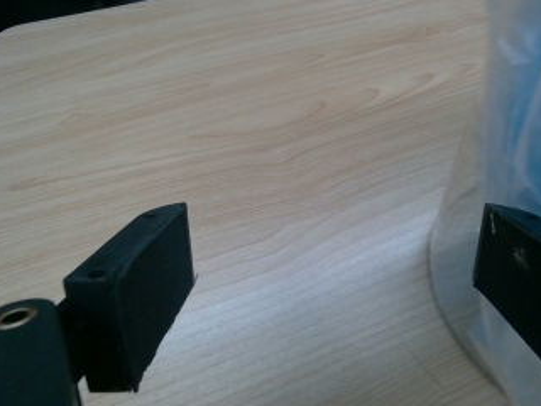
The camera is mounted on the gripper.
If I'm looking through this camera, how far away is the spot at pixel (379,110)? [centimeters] About 25.9 centimetres.
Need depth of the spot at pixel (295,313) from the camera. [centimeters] About 17.5 centimetres.
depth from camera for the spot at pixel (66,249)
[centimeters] About 21.0 centimetres.
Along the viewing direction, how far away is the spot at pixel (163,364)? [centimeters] About 16.7 centimetres.
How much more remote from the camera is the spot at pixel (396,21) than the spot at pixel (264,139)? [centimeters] About 8.3 centimetres.
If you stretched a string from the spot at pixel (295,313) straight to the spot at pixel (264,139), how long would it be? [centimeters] About 12.3 centimetres.
